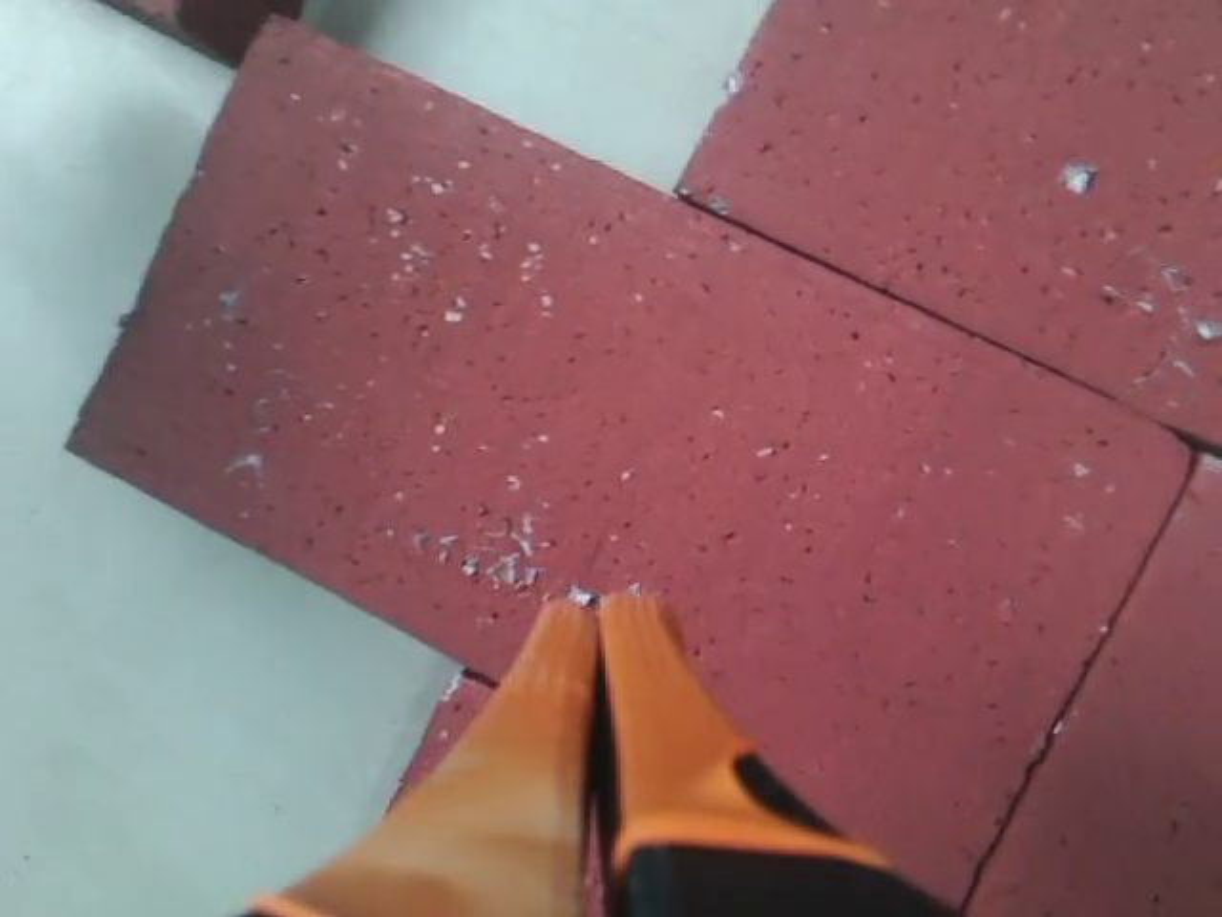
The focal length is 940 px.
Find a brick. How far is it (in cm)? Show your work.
Location: (417, 325)
Endpoints: (167, 234), (1075, 672)
Apparent span = √((1075 - 167)² + (672 - 234)²) = 1008 px
True span ≈ 23.5 cm
Depth = focal length × true span / apparent span = 940 × 23.5 / 1008 = 21.9 cm
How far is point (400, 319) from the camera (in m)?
0.226
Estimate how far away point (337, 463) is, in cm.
22.8
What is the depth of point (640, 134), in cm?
26.3
